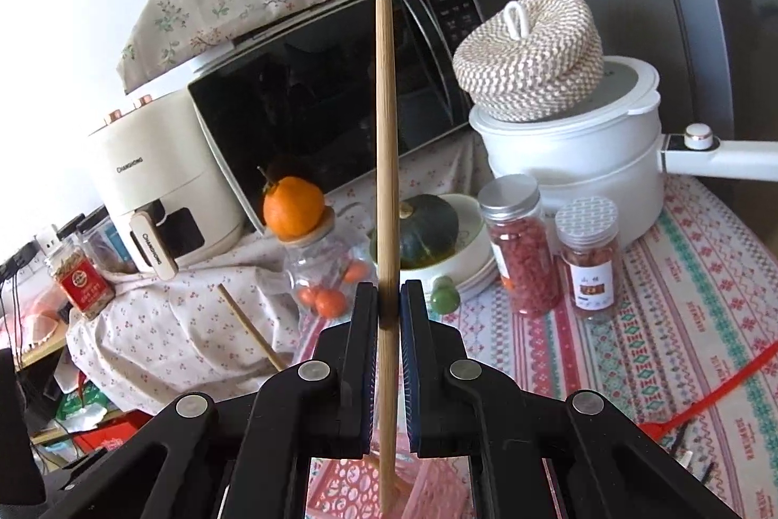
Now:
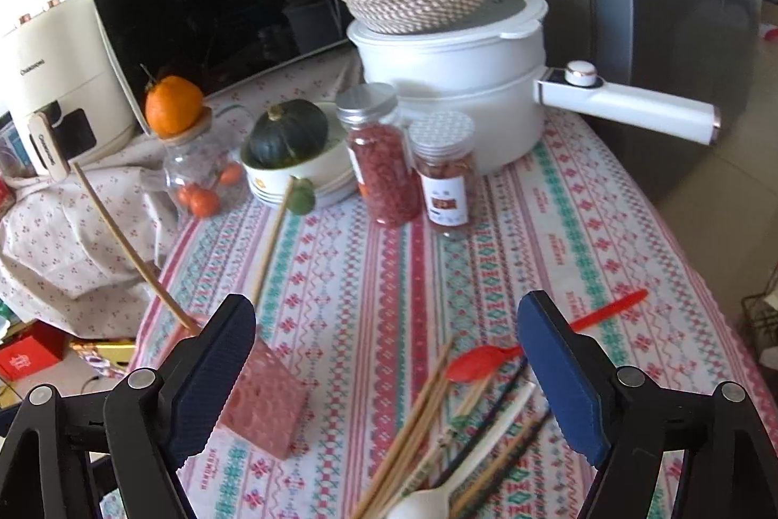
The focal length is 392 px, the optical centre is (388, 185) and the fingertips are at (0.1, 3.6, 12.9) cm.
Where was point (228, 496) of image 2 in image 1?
out of view
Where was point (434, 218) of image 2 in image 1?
[582, 304]
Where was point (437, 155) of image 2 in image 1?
[586, 244]
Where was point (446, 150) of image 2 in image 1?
[595, 237]
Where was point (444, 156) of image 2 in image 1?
[593, 244]
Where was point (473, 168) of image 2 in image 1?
[616, 250]
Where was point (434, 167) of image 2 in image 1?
[581, 255]
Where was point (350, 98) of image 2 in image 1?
[493, 194]
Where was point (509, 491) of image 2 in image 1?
out of view
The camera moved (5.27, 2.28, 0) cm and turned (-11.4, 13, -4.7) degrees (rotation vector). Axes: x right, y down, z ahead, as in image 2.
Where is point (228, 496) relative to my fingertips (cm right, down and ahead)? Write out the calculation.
In image 1: out of view, so can't triangulate
Depth by eye ≈ 21.6 cm
Right of the camera ≈ -12.7 cm
Down from the camera ≈ 24.7 cm
Offset = (right, down, depth) - fingertips = (-12.7, 24.7, 21.6) - (0.1, 3.6, 12.9) = (-12.8, 21.1, 8.7) cm
Between the fingers? no
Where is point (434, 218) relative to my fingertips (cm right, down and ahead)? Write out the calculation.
In image 1: (582, 304)
Lens distortion: too large to triangulate
Depth by eye ≈ 38.7 cm
Right of the camera = (x - centre x) · depth / focal length = (434 - 388) · 38.7 / 392 = 4.5 cm
Down from the camera = (y - centre y) · depth / focal length = (218 - 185) · 38.7 / 392 = 3.3 cm
Offset = (right, down, depth) - fingertips = (4.5, 3.3, 38.7) - (0.1, 3.6, 12.9) = (4.4, -0.3, 25.8) cm
Between the fingers? no
